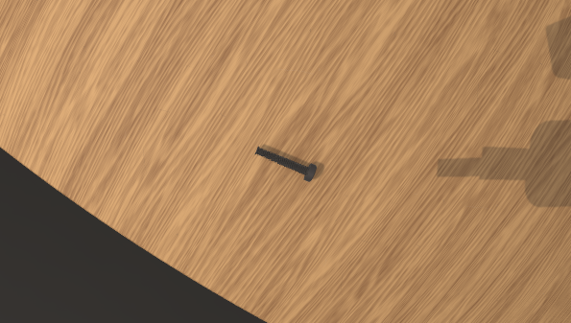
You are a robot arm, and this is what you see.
how far away is the surface at [464, 201] from the bolt seen at [289, 164]
[cm] Format: JSON
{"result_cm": 13}
camera to the surface at [59, 46] distance pls
[cm] Format: JSON
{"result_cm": 23}
The bolt seen at [289, 164] — depth, in cm? Format: JSON
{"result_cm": 25}
